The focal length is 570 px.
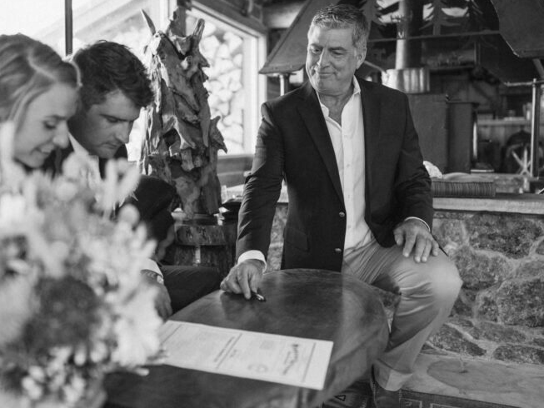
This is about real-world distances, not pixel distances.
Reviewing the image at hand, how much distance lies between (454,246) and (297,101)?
5.60ft

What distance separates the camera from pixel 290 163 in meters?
2.55

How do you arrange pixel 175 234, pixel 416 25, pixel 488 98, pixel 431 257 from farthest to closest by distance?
1. pixel 488 98
2. pixel 416 25
3. pixel 175 234
4. pixel 431 257

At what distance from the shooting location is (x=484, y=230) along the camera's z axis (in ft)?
12.1

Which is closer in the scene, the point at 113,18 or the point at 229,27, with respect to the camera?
the point at 113,18

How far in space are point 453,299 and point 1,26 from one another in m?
2.57

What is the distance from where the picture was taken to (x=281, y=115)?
254 centimetres

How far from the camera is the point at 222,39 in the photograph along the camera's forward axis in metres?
6.48

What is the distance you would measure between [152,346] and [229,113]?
607 cm

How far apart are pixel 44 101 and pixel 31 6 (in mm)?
2416

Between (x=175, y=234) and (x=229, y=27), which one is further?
(x=229, y=27)

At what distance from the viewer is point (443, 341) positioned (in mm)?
3333

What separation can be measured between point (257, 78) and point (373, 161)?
15.5 ft

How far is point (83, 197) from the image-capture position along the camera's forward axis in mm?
814

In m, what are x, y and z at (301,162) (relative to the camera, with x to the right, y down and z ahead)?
(0.13, -0.18, 2.52)

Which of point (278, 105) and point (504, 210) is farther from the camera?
point (504, 210)

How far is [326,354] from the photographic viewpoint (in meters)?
1.20

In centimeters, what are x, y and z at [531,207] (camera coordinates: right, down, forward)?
(151, 2, 350)

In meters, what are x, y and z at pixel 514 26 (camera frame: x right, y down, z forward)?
(1.53, -1.13, 3.74)

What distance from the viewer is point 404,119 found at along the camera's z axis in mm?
2565

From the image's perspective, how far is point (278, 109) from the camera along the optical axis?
255 cm

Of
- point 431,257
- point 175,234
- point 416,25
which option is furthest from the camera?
point 416,25

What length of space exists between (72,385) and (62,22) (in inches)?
133
